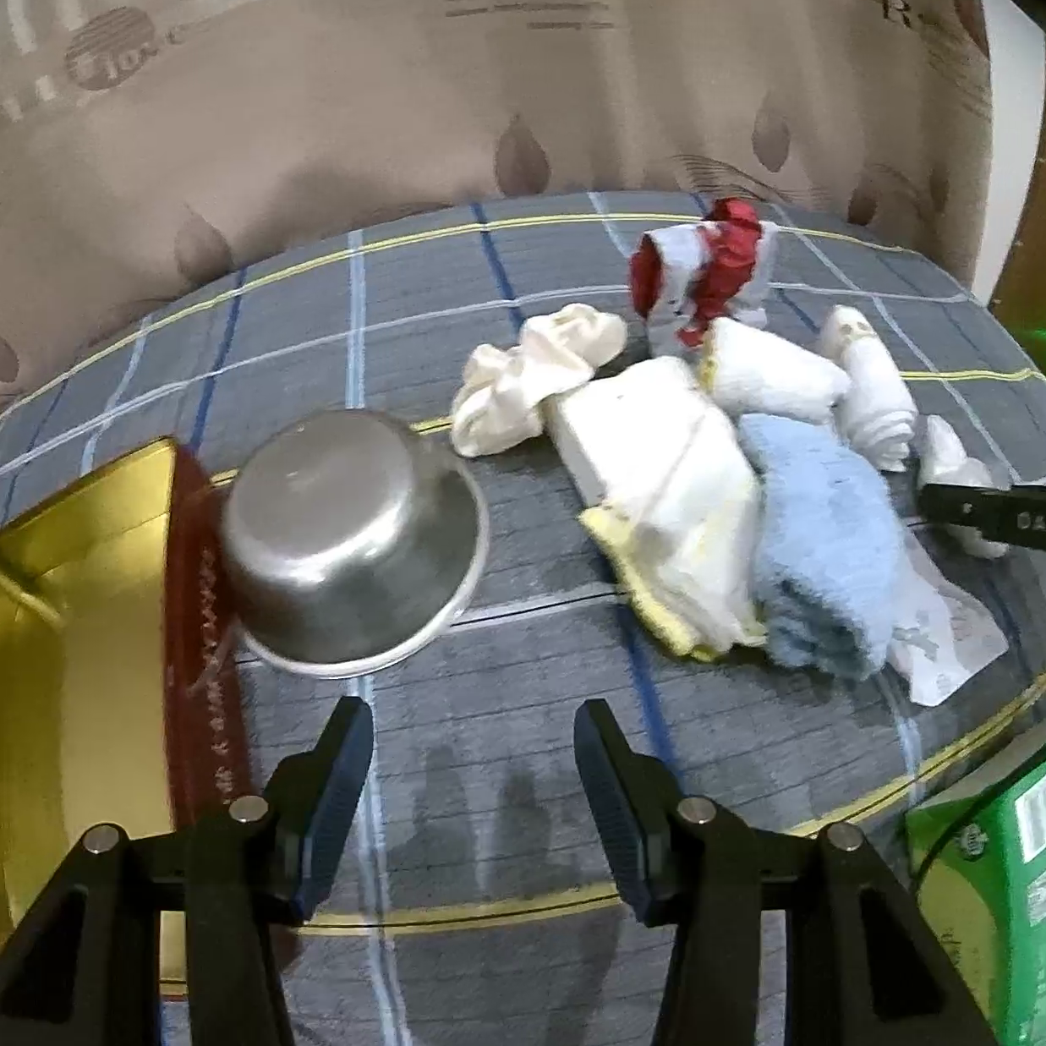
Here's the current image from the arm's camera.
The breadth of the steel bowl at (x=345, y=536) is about 4.4 inches.
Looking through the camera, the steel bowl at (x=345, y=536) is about 7.0 inches away.
